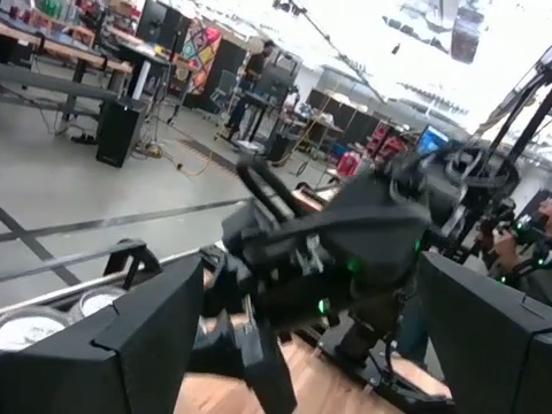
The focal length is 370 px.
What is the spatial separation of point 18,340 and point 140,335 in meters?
0.257

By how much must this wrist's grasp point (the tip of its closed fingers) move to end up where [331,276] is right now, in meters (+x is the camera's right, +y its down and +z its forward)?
(0.033, 0.031, 0.162)

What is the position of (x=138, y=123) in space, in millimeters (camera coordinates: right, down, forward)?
(-1299, -786, 3486)

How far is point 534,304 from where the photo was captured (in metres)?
0.073

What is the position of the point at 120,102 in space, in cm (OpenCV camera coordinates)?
(-143.8, -95.9, 339.7)

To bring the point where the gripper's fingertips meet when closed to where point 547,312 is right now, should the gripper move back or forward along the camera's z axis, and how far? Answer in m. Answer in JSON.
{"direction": "back", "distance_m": 0.040}

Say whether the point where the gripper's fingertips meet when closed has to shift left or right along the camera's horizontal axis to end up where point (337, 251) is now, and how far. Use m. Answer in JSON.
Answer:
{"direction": "right", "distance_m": 0.030}

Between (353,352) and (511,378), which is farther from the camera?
(353,352)

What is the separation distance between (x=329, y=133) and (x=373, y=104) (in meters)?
0.718

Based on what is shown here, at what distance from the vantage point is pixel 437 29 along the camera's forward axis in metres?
4.723

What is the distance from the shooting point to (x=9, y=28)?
2556 millimetres

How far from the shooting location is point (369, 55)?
16.624 ft

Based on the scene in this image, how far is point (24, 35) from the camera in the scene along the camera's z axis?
2632 mm

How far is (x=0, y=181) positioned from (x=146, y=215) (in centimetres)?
97.0

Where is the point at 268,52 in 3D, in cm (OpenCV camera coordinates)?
(-11.3, -224.0, 540.4)

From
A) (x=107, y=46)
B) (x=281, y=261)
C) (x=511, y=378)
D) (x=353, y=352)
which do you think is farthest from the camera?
(x=107, y=46)

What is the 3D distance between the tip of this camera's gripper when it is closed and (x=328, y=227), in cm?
12.0

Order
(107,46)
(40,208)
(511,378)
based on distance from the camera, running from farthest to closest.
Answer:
(107,46), (40,208), (511,378)

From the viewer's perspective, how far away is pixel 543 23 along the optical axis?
3847mm

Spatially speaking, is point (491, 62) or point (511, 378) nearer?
point (511, 378)

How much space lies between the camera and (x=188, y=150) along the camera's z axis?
5020 mm

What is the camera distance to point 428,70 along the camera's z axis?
4.861 m

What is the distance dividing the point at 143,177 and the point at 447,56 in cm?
399.4

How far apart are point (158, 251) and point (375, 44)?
411.2 centimetres

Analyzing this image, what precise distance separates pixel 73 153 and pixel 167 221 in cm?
120.8

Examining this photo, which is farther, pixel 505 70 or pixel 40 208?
pixel 505 70

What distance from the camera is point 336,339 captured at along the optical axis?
2.383 ft
